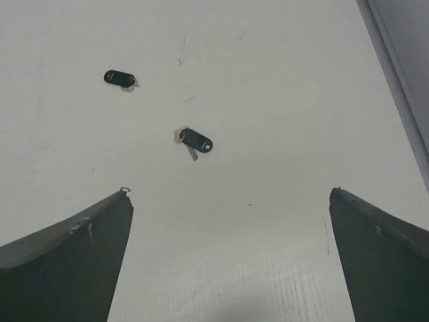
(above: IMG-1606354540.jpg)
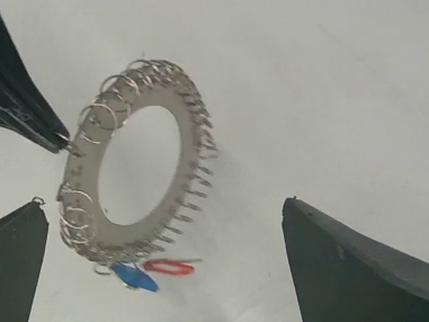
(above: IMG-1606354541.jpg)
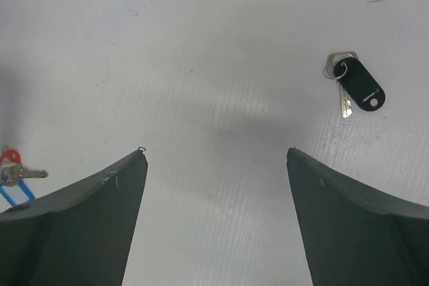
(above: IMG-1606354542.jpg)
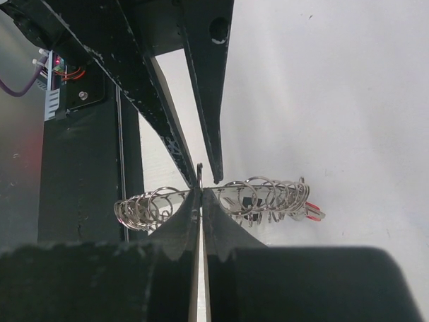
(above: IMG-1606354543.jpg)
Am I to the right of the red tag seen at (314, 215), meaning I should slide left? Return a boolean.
false

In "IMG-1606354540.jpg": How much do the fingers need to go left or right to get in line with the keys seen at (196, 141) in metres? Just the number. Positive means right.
-0.047

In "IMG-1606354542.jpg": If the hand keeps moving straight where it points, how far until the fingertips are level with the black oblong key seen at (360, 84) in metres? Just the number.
0.080

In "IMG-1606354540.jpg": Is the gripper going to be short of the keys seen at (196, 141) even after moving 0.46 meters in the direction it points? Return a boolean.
false

